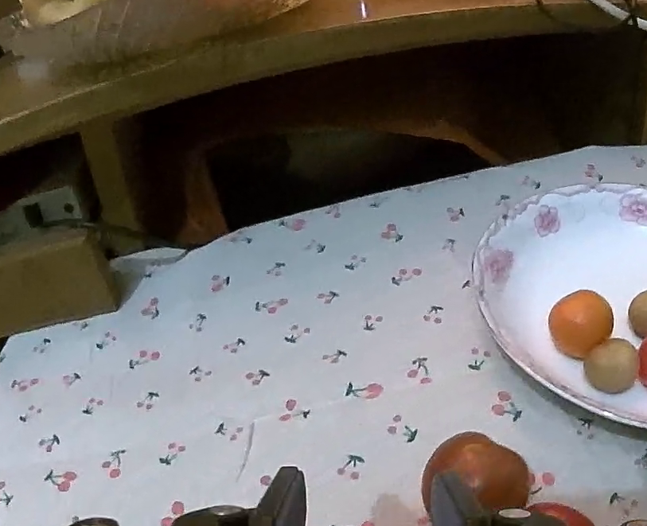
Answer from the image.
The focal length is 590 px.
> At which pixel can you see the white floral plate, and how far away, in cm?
(601, 239), 31.8 centimetres
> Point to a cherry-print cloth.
(243, 350)
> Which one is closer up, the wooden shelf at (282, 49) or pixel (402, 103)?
The wooden shelf at (282, 49).
